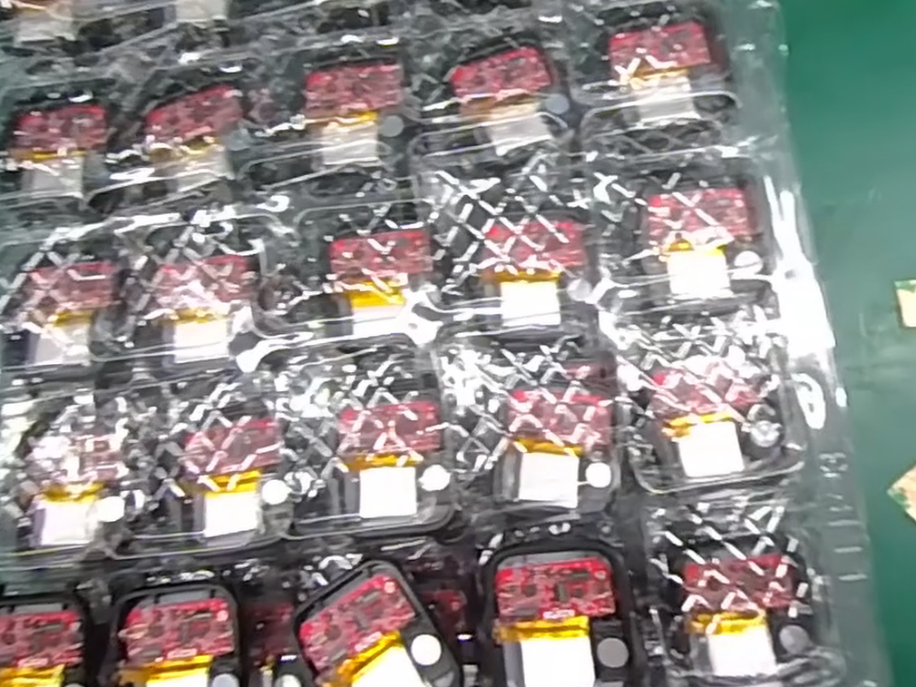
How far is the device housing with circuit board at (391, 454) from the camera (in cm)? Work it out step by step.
Edges: (388, 359), (388, 527)
True size ≈ 4.8 cm
Size in the image = 527 − 359 = 168 px
Focal length ≈ 700 px
Depth = focal length × true size / size in the image = 700 × 4.8 / 168 = 20.0 cm
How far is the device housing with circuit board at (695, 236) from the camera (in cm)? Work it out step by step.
Edges: (703, 163), (703, 312)
True size ≈ 4.4 cm
Size in the image = 312 − 163 = 149 px
Depth = focal length × true size / size in the image = 700 × 4.4 / 149 = 20.7 cm
